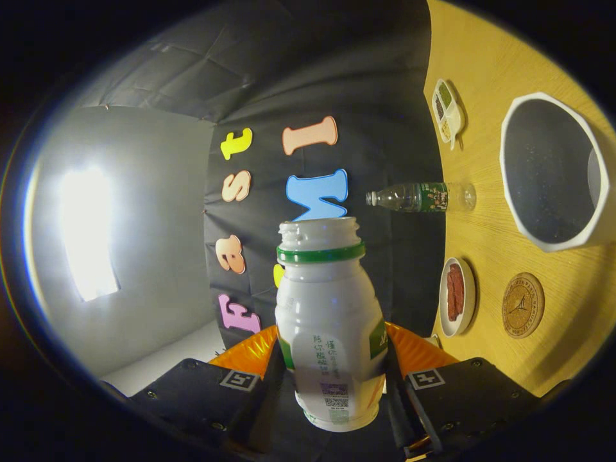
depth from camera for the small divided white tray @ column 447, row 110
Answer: 11.7 inches
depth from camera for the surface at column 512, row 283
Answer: 5.6 inches
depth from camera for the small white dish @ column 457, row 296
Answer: 11.5 inches
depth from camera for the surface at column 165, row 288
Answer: 46.5 inches
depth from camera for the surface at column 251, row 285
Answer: 42.0 inches
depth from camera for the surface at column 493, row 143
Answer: 6.7 inches
